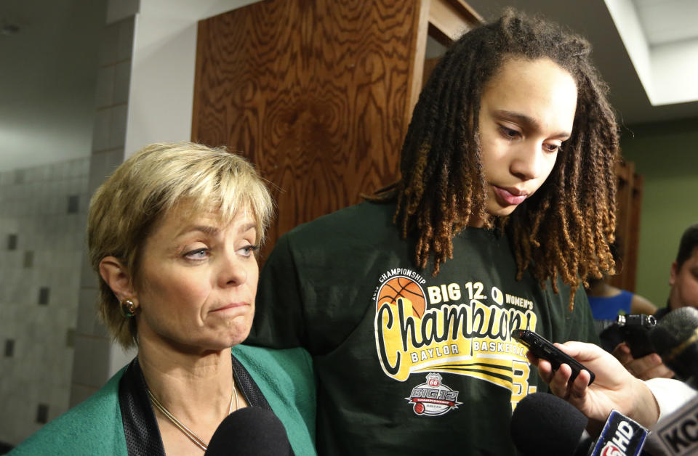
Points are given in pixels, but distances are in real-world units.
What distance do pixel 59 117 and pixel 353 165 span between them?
394 centimetres

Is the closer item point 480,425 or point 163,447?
point 163,447

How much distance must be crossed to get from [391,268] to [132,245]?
0.46m

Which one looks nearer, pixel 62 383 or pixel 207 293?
pixel 207 293

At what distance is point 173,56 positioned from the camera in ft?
6.60

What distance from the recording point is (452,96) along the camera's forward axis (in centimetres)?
107

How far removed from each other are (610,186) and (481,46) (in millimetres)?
413

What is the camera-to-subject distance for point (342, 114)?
4.84 ft

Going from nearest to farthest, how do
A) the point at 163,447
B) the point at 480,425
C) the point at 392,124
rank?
the point at 163,447 → the point at 480,425 → the point at 392,124

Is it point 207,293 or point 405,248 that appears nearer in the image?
point 207,293

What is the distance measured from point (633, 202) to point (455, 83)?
13.2 ft

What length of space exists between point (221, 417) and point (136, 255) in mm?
273

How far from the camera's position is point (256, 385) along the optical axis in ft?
3.02

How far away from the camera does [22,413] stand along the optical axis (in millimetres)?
5145

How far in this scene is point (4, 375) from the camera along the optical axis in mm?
5492

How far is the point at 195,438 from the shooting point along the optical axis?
80 centimetres

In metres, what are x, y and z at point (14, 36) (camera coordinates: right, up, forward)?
(-1.84, 1.05, 3.09)

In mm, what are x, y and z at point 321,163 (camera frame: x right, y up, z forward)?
(-75, 175, 1508)

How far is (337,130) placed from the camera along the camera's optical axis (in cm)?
148

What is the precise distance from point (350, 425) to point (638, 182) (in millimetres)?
4250

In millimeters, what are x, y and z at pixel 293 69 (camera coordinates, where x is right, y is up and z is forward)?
(-158, 451, 1594)

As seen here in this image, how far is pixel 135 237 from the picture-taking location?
0.80m

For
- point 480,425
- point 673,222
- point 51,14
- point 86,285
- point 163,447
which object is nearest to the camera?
point 163,447
